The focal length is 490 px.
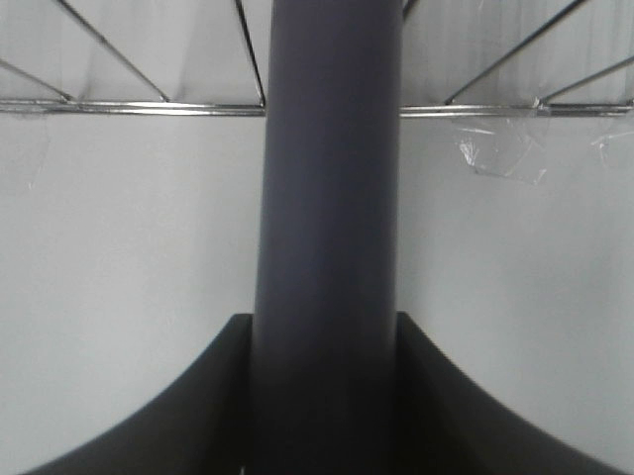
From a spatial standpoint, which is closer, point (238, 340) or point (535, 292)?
point (238, 340)

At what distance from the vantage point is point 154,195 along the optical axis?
0.204 meters

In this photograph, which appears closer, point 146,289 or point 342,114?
point 342,114

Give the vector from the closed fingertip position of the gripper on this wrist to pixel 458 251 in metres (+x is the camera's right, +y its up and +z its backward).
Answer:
(0.060, 0.018, -0.091)

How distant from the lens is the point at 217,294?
20.9 centimetres

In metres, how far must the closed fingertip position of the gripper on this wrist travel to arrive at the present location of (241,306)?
0.095

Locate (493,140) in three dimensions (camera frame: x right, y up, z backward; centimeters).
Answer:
(7.4, 3.4, -20.9)

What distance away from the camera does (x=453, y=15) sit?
204 millimetres

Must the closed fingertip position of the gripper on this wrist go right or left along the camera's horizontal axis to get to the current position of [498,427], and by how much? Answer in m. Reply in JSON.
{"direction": "right", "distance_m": 0.026}

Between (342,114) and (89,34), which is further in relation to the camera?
(89,34)

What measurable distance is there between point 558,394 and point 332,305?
0.173m

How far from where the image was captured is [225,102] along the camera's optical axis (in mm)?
202

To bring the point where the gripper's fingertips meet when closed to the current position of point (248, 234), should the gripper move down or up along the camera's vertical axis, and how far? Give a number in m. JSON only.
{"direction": "up", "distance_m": 0.026}

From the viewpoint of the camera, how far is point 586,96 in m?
0.209

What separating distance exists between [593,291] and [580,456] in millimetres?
173

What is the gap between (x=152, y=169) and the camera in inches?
8.02

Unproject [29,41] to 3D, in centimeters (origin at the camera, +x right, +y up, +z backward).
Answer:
(-11.3, 7.1, -19.7)

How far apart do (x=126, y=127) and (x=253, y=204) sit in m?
0.059

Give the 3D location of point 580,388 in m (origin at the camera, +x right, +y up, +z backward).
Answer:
(0.115, -0.073, -0.218)

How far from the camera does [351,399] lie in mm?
91

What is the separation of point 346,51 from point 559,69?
151mm

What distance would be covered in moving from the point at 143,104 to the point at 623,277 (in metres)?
0.215

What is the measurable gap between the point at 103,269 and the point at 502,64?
0.185 meters

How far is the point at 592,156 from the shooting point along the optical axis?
8.30 inches

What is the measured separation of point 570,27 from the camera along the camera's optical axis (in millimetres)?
206
